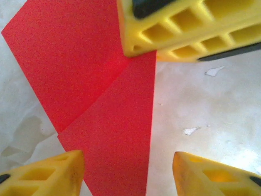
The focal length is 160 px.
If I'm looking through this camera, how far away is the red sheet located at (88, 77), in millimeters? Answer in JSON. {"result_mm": 128}
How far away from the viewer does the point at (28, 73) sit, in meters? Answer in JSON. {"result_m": 0.139}
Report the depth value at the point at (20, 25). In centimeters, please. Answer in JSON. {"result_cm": 14.4}
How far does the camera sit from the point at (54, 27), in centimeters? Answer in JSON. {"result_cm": 13.4}
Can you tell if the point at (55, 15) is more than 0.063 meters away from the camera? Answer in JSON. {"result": true}
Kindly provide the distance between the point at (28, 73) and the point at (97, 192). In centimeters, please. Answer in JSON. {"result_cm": 11.3}
